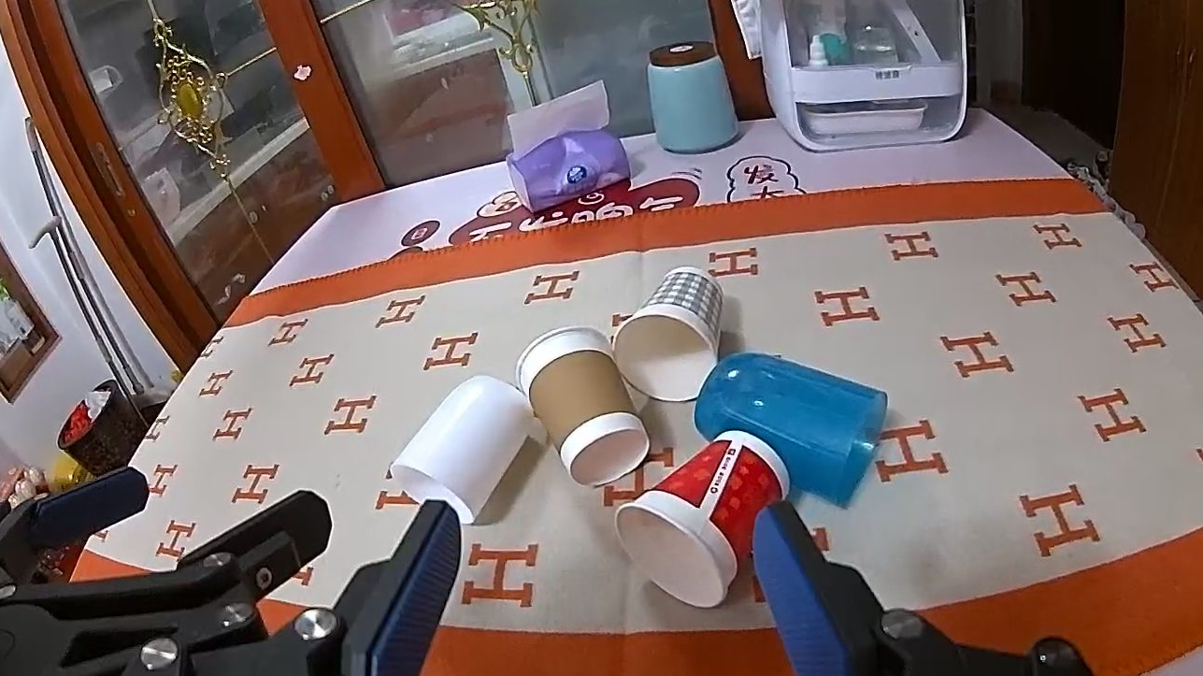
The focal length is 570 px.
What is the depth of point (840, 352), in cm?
40.1
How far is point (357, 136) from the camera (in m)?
0.855
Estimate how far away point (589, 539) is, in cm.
33.7
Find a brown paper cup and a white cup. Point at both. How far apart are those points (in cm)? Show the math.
Brown paper cup: at (580, 404), depth ~ 34.2 cm
White cup: at (465, 438), depth ~ 35.6 cm
Difference in the image plane ~ 7.9 cm
Depth difference = 35.6 - 34.2 = 1.4 cm
Distance = sqrt(difference in the image plane**2 + depth difference**2) = sqrt(7.9**2 + 1.4**2) = 8.0 cm
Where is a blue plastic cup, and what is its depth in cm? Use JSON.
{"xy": [792, 423], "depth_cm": 30.4}
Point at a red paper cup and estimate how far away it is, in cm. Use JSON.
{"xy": [704, 510], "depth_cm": 26.2}
